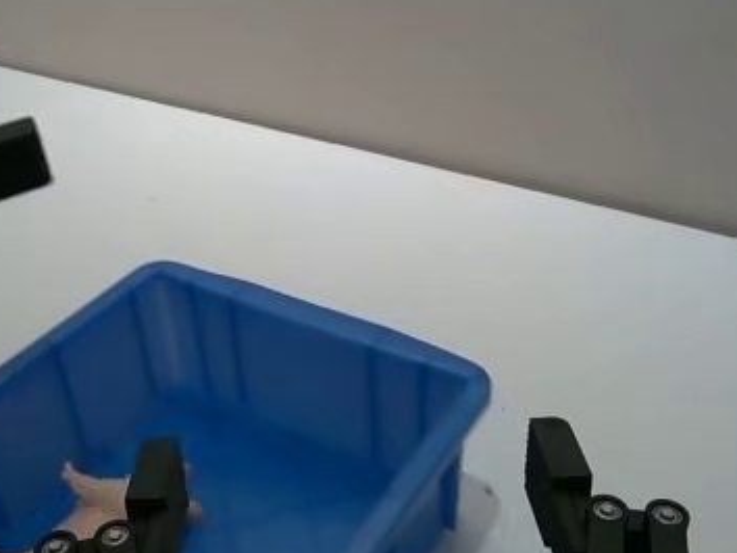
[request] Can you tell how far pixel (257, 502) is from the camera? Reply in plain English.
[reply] About 35.3 cm.
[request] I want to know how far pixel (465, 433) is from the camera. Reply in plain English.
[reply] About 29.9 cm from the camera.
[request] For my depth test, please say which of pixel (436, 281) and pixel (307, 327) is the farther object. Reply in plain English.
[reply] It would be pixel (436, 281).
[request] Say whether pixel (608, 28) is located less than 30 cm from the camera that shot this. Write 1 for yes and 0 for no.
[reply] 0
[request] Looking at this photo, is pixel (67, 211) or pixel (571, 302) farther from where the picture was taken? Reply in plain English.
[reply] Pixel (67, 211) is more distant.
